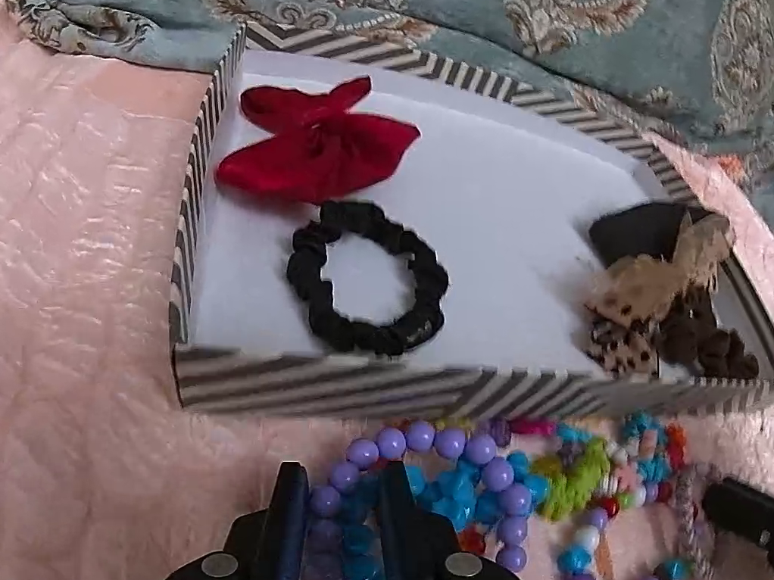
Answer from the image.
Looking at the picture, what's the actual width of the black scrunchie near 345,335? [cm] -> It measures about 6.0 centimeters.
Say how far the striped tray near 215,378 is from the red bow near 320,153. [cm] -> Just about 11.3 centimeters.
